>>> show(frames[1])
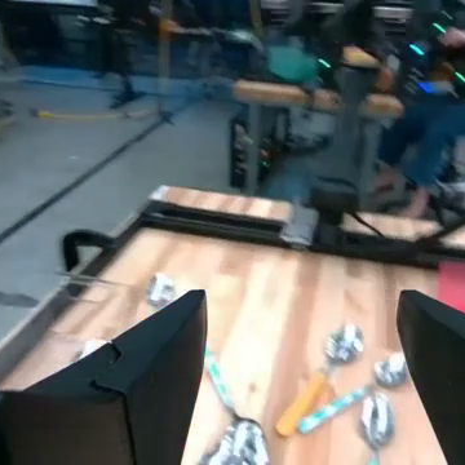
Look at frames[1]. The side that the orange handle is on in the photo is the right.
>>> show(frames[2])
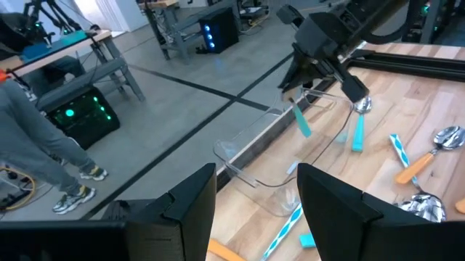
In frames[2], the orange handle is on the right.
